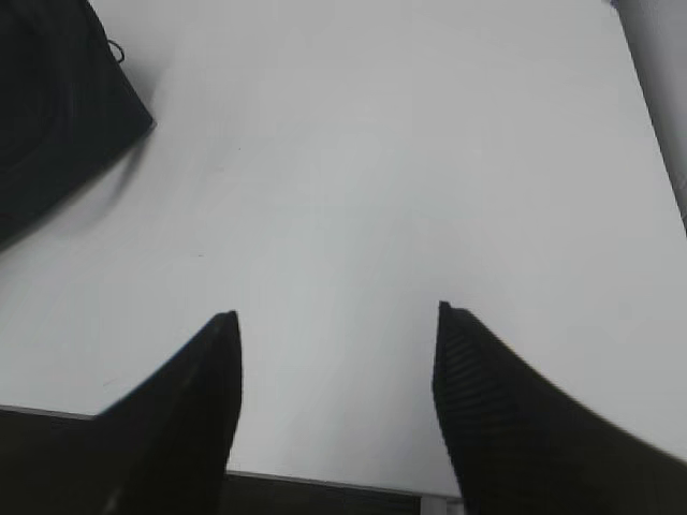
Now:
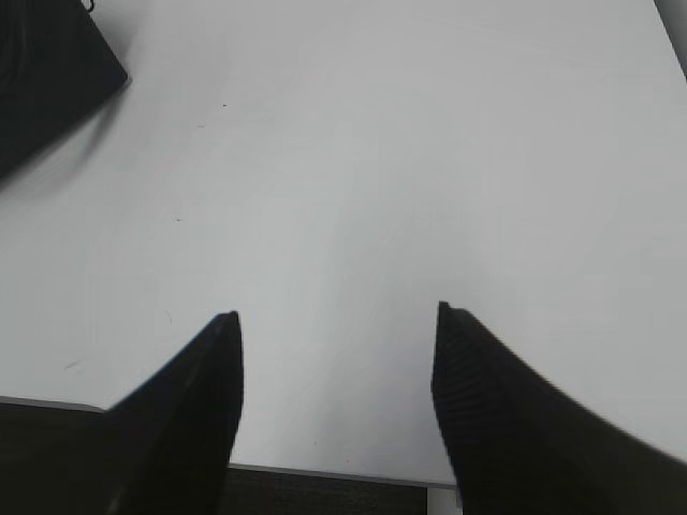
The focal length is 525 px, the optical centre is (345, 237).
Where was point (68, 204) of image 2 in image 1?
[101, 240]
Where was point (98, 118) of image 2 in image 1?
[126, 160]
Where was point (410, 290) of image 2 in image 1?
[405, 319]
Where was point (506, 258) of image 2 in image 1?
[490, 290]
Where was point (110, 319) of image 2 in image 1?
[140, 345]
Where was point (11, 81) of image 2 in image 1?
[54, 134]
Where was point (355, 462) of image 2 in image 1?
[355, 474]
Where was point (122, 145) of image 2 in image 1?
[149, 185]
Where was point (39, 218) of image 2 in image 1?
[76, 253]
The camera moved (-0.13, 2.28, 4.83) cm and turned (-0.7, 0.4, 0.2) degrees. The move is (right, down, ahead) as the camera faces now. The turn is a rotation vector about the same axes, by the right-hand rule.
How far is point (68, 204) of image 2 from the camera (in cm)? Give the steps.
In image 1: (101, 240)
Lens distortion: small
Corrected for the turn = (101, 240) rotated by (0.7, -0.4, -0.2) degrees = (97, 234)
Shift in y = 234 - 204 = 30 px
Pixels from centre = 234 - 237 = -3 px
Depth = (focal length * move down - pixels from centre * move ahead) / shift = (525 * 2.28 - (-3) * 4.83) / 30 = (1197 - (-14.49)) / 30 = 1211.49 / 30 = 40.4 cm
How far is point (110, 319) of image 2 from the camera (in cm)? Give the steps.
In image 1: (140, 345)
Lens distortion: small
Corrected for the turn = (140, 345) rotated by (0.7, -0.4, -0.2) degrees = (137, 339)
Shift in x = 137 - 110 = 27 px
Pixels from centre = 137 - 345 = -208 px
Depth = (focal length * move right - pixels from centre * move ahead) / shift = (525 * (-0.13) - (-208) * 4.83) / 27 = (-68.25 - (-1004.64)) / 27 = 936.39 / 27 = 34.7 cm
